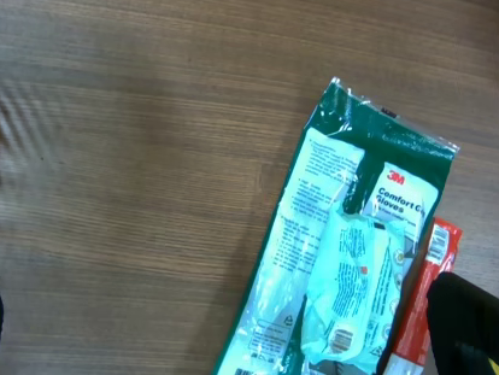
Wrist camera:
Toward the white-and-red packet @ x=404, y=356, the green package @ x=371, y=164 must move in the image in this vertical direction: down.
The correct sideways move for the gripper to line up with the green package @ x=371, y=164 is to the right.
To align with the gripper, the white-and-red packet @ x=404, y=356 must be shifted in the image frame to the left.
